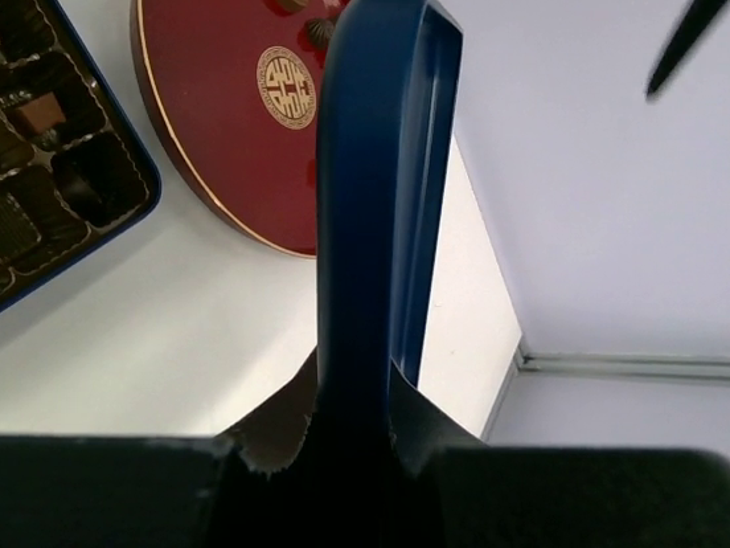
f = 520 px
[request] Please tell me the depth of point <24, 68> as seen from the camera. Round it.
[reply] Approx. 26 cm.
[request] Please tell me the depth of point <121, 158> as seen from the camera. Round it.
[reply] Approx. 28 cm.
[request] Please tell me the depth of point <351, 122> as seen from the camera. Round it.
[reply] Approx. 7 cm.
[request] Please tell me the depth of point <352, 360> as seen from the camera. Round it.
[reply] Approx. 8 cm.
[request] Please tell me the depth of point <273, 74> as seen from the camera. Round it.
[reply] Approx. 44 cm.
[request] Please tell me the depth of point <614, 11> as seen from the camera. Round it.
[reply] Approx. 56 cm.
